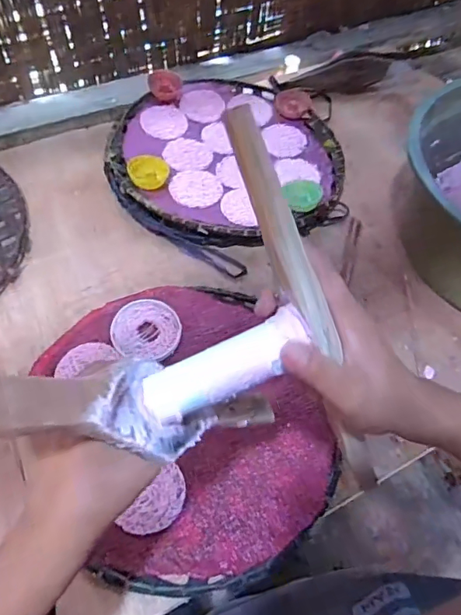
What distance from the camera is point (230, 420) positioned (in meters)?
0.357

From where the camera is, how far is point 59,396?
238 millimetres

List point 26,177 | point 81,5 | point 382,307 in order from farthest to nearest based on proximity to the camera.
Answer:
point 81,5 > point 26,177 > point 382,307

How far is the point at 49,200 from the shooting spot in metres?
0.718

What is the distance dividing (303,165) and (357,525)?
0.983 meters

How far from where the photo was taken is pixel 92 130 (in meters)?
0.804

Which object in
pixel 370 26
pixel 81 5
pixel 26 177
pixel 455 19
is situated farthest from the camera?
pixel 455 19

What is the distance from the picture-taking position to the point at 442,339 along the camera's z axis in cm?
62.5

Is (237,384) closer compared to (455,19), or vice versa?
(237,384)

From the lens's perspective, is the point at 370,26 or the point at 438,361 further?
the point at 370,26

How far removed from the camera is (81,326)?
0.586 metres

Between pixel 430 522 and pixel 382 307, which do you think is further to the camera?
pixel 430 522

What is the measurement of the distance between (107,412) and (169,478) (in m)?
0.268

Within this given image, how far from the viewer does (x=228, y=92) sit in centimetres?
84.0

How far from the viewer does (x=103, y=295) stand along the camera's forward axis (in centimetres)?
64.2

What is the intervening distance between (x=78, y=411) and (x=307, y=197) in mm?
543

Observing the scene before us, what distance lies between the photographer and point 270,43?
1023mm

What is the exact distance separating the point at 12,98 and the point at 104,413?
2.763 feet

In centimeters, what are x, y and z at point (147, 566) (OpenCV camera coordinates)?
(-8.1, 25.2, 44.8)

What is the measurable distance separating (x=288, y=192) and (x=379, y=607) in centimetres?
54.8

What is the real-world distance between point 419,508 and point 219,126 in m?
1.114

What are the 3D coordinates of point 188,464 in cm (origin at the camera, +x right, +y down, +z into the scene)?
(-4.6, 17.3, 50.7)

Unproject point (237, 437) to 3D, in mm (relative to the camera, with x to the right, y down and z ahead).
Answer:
(8, 149, 529)
